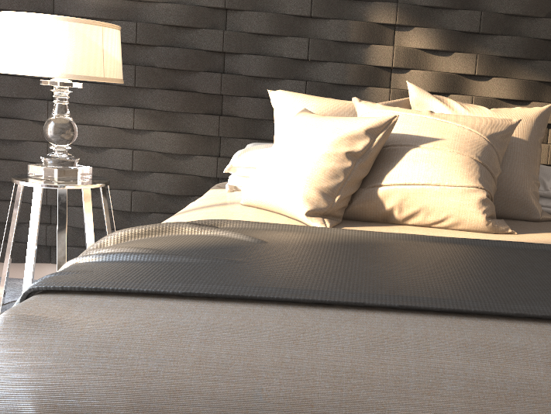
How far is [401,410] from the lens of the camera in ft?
3.95

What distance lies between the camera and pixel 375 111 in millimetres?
2494

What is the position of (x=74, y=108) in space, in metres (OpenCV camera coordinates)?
(-0.94, -0.47, 3.45)

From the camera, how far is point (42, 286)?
5.07ft

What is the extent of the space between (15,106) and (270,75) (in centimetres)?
121

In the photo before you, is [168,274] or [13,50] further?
[13,50]

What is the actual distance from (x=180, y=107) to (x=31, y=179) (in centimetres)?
77

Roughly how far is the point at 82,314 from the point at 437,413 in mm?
719

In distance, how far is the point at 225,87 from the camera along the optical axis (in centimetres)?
332

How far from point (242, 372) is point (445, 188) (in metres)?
1.18

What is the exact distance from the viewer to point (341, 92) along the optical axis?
328 cm

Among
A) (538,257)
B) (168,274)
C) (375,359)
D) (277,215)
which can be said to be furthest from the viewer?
(277,215)

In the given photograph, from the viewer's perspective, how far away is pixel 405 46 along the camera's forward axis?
321 centimetres

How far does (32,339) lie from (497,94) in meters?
2.47

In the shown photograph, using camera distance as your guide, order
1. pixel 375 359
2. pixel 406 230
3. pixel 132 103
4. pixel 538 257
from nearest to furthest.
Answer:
1. pixel 375 359
2. pixel 538 257
3. pixel 406 230
4. pixel 132 103

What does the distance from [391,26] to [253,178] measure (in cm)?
127

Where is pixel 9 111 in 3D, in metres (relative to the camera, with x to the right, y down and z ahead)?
(-1.24, -0.45, 3.51)

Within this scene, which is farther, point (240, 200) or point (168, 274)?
point (240, 200)

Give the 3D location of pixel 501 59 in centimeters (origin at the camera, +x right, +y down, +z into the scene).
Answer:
(107, -71, 314)

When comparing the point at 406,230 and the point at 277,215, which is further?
the point at 277,215

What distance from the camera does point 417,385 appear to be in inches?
48.3

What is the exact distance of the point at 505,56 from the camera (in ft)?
10.3

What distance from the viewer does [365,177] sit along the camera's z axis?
2.34 m
